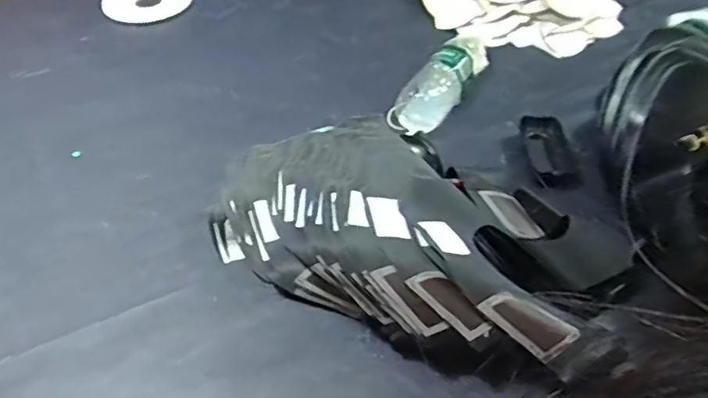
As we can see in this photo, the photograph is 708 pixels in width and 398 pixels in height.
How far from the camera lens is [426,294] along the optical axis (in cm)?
48.2

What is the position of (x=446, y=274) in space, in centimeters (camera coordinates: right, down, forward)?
(7.7, 6.3, 48.5)

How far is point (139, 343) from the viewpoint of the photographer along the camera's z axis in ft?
1.76

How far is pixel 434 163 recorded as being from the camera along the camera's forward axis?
62.6 centimetres

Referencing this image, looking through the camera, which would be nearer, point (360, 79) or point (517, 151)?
point (517, 151)

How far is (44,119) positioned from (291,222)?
427 millimetres

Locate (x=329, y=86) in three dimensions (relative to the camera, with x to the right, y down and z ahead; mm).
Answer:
(-34, -158, 817)

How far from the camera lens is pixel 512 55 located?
2.954 ft

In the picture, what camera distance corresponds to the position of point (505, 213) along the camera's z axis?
0.62 m

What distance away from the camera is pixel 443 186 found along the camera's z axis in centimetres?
58.0

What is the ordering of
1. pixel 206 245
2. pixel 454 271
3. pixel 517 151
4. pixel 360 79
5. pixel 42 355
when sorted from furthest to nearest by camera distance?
pixel 360 79
pixel 517 151
pixel 206 245
pixel 42 355
pixel 454 271

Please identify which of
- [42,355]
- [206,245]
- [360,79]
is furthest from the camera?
[360,79]

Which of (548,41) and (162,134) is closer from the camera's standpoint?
(162,134)

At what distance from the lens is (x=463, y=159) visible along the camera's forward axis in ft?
2.38

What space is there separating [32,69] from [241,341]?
0.56 metres

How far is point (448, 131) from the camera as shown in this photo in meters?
0.74

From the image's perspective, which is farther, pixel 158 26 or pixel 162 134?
pixel 158 26

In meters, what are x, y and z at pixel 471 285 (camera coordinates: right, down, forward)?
(0.096, 0.070, 0.475)

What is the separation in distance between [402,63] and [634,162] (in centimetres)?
41.0

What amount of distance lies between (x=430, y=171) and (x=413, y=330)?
174 mm

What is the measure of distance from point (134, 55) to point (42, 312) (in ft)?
1.45

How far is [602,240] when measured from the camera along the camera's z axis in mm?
584

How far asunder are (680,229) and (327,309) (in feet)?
1.14
